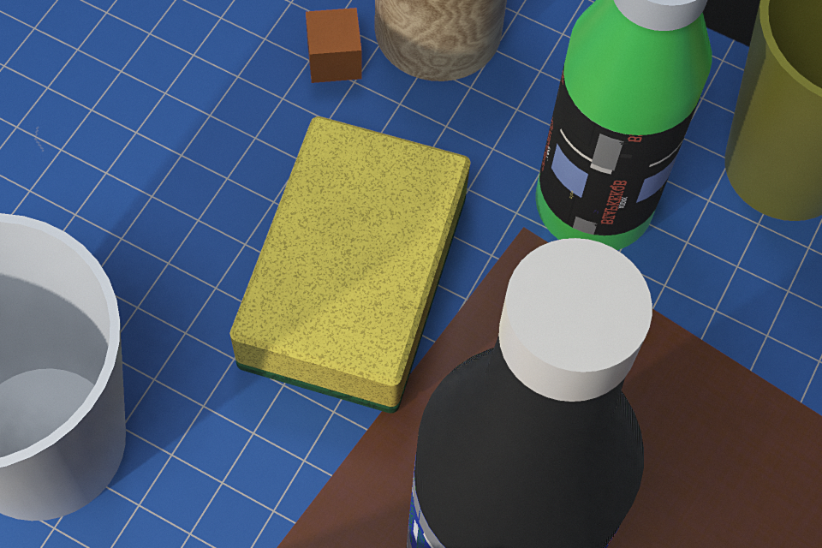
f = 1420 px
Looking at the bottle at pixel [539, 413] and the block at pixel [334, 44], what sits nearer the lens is the bottle.
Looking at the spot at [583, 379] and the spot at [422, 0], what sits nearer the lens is the spot at [583, 379].
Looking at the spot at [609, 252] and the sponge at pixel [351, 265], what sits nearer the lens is the spot at [609, 252].
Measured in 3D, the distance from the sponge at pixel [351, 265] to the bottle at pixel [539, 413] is 21.3 cm.
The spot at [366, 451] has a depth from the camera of 51.7 cm.
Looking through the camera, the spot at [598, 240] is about 54.6 cm away.
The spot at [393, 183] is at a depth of 53.0 cm.
